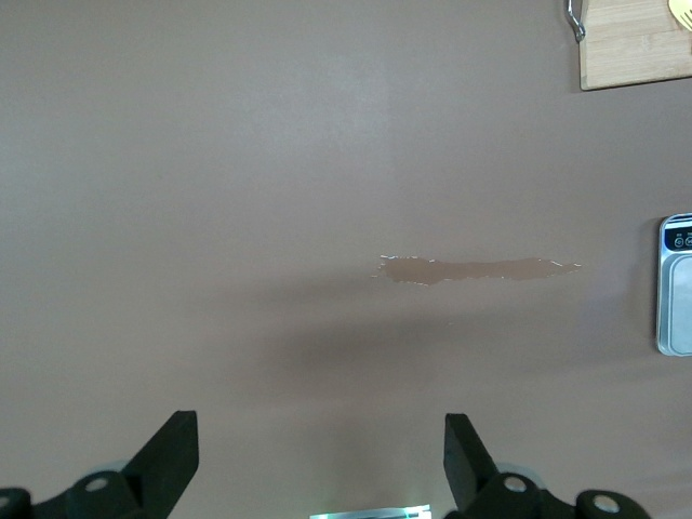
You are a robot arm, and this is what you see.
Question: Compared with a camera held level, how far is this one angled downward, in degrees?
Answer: 79

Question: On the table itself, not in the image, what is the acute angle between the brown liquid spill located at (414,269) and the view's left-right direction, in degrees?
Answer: 1

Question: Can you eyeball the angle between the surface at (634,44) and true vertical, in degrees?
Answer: 89

